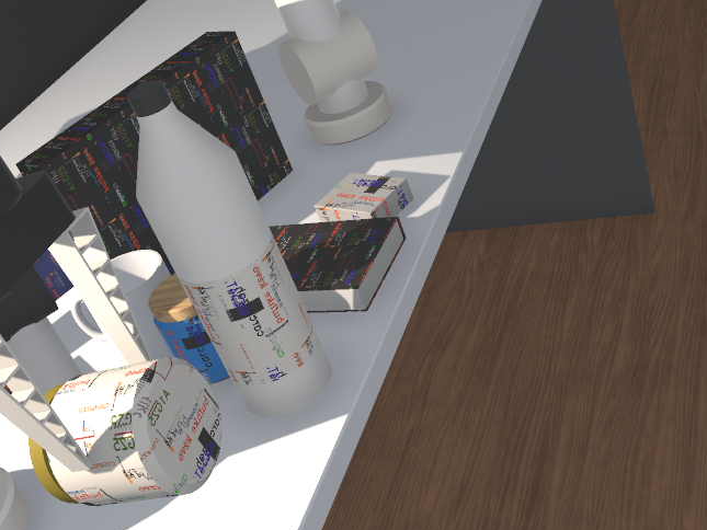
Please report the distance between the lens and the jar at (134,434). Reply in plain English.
That's 0.60 m.

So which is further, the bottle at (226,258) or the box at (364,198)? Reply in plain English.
The box is the more distant one.

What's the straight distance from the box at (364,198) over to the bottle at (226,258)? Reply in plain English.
0.34 m or so.

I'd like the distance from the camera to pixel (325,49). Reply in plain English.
It's 1.27 m away.

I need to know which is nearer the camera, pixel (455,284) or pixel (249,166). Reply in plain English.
Pixel (249,166) is nearer.

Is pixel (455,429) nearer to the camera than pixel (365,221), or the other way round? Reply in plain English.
Pixel (365,221) is closer to the camera.

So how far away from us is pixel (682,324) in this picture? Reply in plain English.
Its depth is about 1.99 m.

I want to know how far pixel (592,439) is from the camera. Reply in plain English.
It's about 1.82 m away.

